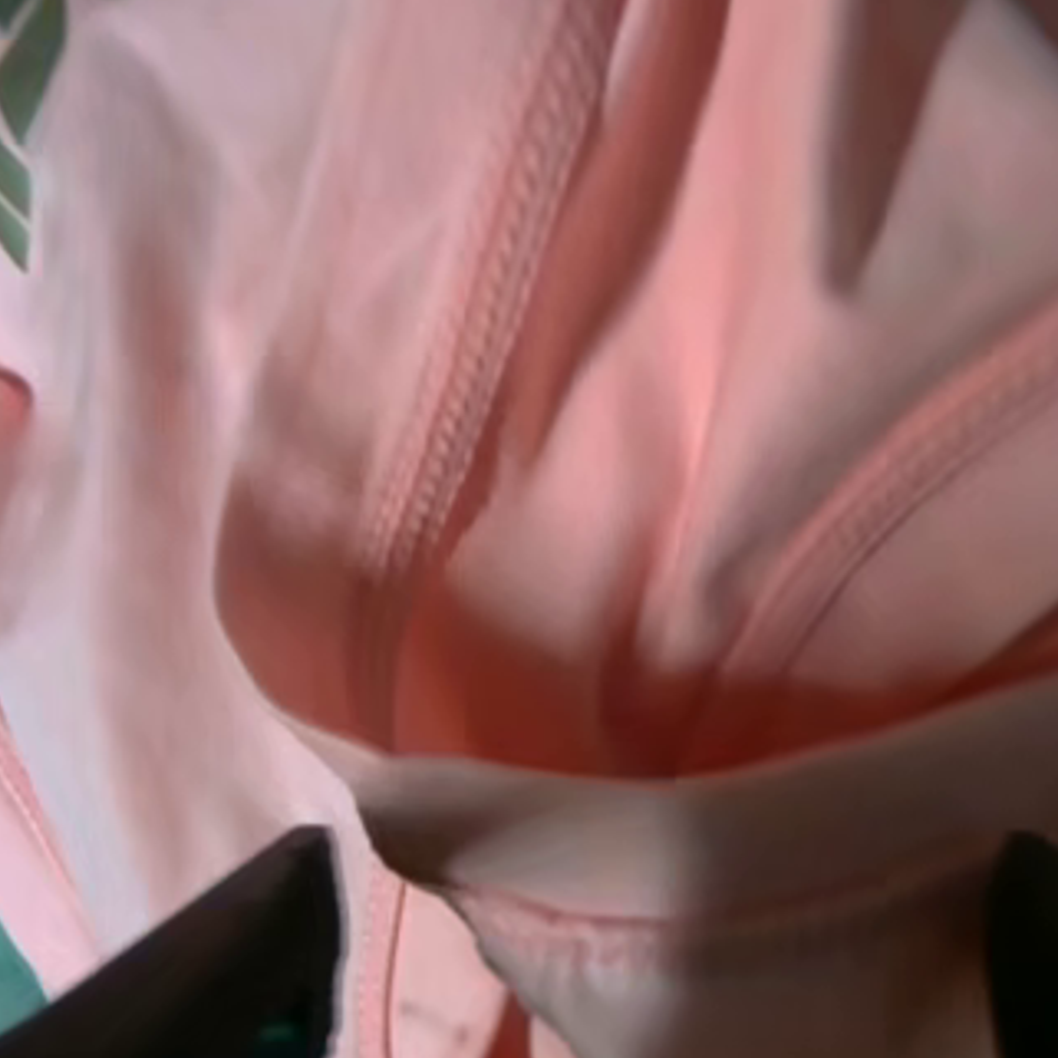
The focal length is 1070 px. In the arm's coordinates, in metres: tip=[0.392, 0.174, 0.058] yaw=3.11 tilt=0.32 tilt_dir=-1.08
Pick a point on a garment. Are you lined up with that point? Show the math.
Garment: at (578, 423)
Where the gripper would land: (668, 902)
Gap right in the image ≈ -0.017 m
Gap up in the image ≈ 0.041 m
Image right, in the arm's axes = (cos(yaw), sin(yaw)) = (cos(3.11), sin(3.11)) = (-1.000, 0.032)
Image up, in the arm's axes = (-sin(yaw), cos(yaw)) = (-0.032, -1.000)
Move = gap right × image right + gap up × image up = -0.017 × (-1.000, 0.032) + 0.041 × (-0.032, -1.000) = (0.016, -0.042) m
Target = tip + move = (0.392, 0.174) + (0.016, -0.042) = (0.408, 0.132) m
Distance to move = √(0.016² + (-0.042)²) = 0.045 m
Lined up (within 0.02 m)? 0.045 ≥ 0.02, so no
